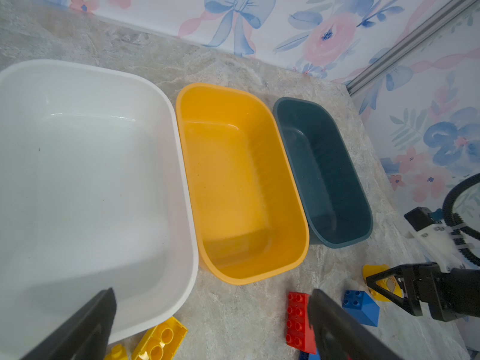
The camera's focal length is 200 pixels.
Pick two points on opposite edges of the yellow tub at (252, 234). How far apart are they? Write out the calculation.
Actual size ≈ 24.5 cm
Edge pixels: (228, 88), (259, 280)
Apparent size = √((259 - 228)² + (280 - 88)²) = 194 px
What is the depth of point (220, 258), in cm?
27.5
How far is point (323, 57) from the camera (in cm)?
55.2
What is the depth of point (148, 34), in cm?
35.7
